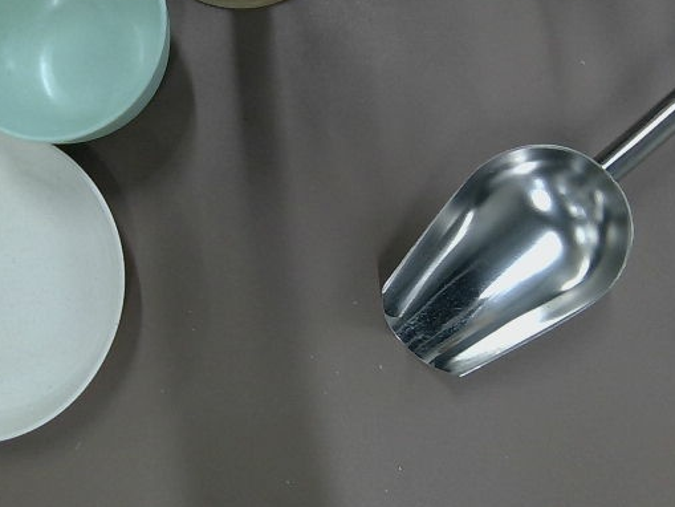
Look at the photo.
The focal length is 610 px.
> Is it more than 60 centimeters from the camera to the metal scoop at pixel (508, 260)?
no
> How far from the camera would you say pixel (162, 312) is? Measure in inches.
15.3 inches
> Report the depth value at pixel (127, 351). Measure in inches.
15.3 inches
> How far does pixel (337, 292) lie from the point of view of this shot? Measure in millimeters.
384 millimeters
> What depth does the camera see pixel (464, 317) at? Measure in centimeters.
36.0 centimeters
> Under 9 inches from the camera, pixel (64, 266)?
no
